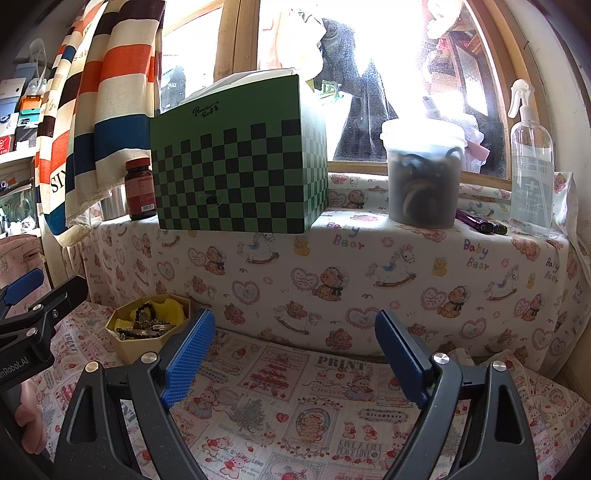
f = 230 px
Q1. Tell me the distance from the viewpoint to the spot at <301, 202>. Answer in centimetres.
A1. 17.5 centimetres.

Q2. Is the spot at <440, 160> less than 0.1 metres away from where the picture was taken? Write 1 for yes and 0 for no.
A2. 0

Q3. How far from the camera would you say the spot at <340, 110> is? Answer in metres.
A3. 0.605 metres.

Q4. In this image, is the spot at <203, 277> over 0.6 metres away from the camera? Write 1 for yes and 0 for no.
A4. 0

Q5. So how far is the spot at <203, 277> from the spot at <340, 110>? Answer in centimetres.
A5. 63.2 centimetres.

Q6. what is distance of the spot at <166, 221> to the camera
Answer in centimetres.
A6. 22.5 centimetres.

